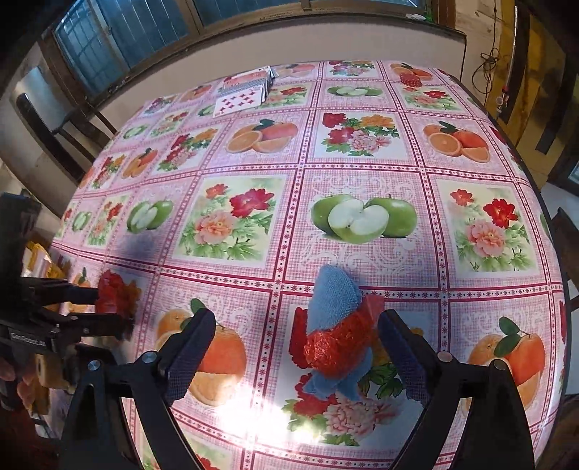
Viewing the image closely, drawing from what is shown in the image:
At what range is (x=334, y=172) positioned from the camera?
20.0 centimetres

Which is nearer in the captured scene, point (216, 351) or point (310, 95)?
point (216, 351)

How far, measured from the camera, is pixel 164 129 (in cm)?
34.5

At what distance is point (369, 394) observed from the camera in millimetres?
114

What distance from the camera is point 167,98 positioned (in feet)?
1.435

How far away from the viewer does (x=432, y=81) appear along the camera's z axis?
10.43 inches

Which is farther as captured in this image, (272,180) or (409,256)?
(272,180)

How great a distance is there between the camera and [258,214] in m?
0.193

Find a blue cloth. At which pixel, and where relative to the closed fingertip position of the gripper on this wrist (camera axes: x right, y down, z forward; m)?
(335, 293), offset (0.021, -0.012, -0.008)

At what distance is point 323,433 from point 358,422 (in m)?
0.024

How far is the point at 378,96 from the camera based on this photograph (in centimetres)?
25.8

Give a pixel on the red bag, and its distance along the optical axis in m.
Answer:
(116, 295), 0.163 m

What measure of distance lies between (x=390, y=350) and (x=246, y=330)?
0.101m

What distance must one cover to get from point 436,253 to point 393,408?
0.375 ft

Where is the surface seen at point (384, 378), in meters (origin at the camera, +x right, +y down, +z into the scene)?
(0.056, 0.082, 0.116)

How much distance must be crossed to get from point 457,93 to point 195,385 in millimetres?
525

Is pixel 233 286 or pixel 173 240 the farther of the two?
pixel 173 240

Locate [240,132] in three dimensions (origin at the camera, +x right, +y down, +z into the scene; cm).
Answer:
(-7.4, -15.6, 26.4)

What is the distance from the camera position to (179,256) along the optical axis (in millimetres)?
189

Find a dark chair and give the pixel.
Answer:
(43,131)
